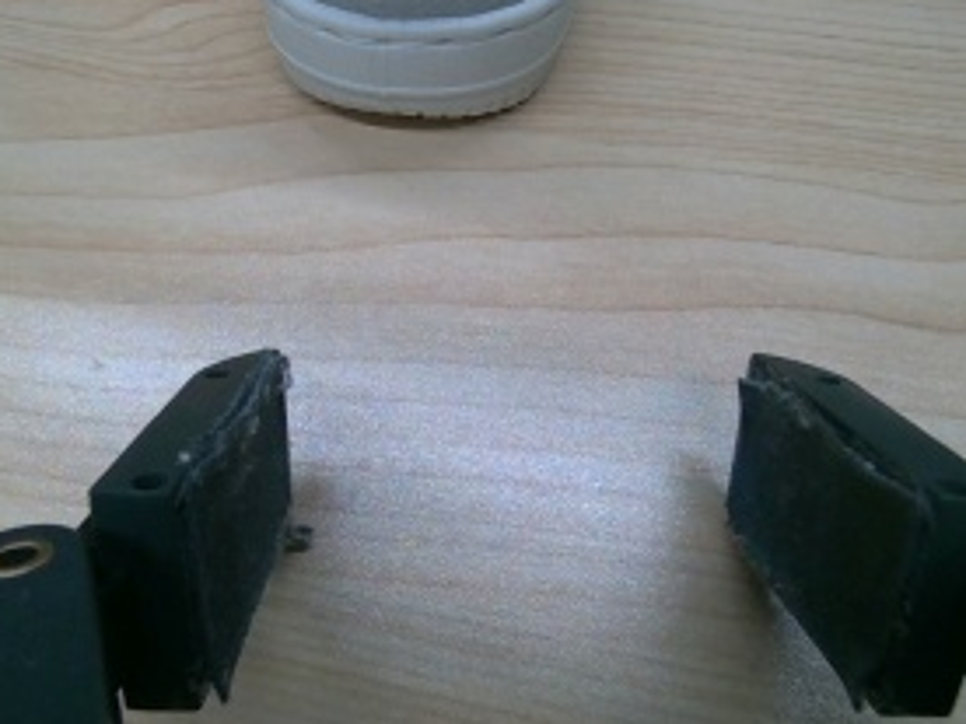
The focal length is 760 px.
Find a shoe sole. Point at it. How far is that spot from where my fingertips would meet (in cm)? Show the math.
Where the fingertips would meet: pixel (510, 425), depth ≈ 11.2 cm
Shoe sole: pixel (453, 68), depth ≈ 12.8 cm
Ahead = object depth - fingertip depth = 12.8 - 11.2 = 1.6 cm
Right of the fingertips ≈ -0.8 cm
Down from the fingertips ≈ -5.9 cm
Distance = √(ahead² + right² + down²) = √(1.6² + (-0.8)² + (-5.9)²) = 6.2 cm
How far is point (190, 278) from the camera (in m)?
0.125
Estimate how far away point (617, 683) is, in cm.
9.6
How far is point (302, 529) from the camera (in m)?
0.105
